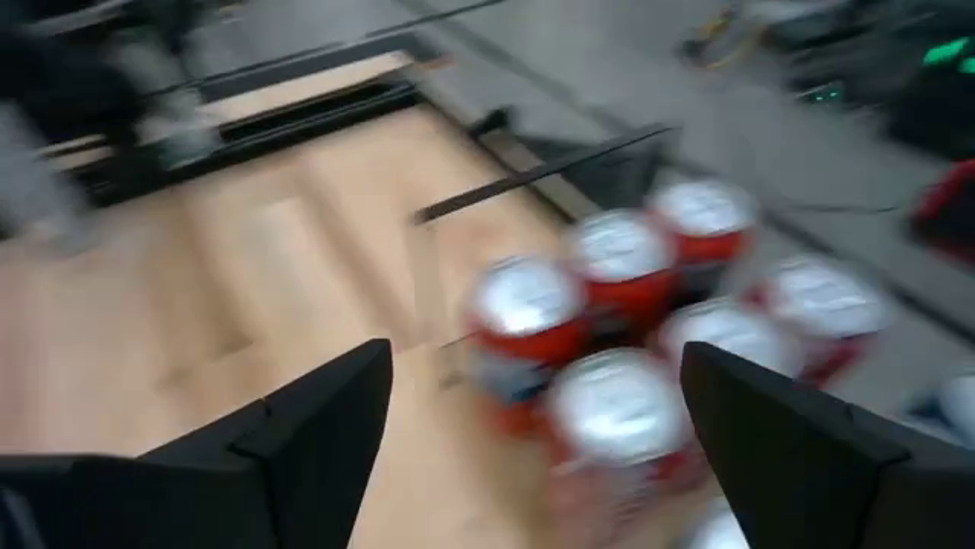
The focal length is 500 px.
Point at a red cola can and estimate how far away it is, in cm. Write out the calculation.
Pixel: (703, 208)
Endpoints: (692, 182), (721, 273)
Span in the image = sqrt((721 - 692)**2 + (273 - 182)**2) = 96 px
True span ~ 6.2 cm
Depth = focal length * true span / span in the image = 500 * 6.2 / 96 = 32.3 cm
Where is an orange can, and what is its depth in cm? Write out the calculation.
Pixel: (620, 250)
Endpoints: (606, 212), (648, 326)
Span in the image = sqrt((648 - 606)**2 + (326 - 212)**2) = 121 px
True span ~ 7.3 cm
Depth = focal length * true span / span in the image = 500 * 7.3 / 121 = 30.2 cm
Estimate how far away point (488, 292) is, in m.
0.264
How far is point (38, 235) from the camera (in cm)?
48.7
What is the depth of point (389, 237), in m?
0.537
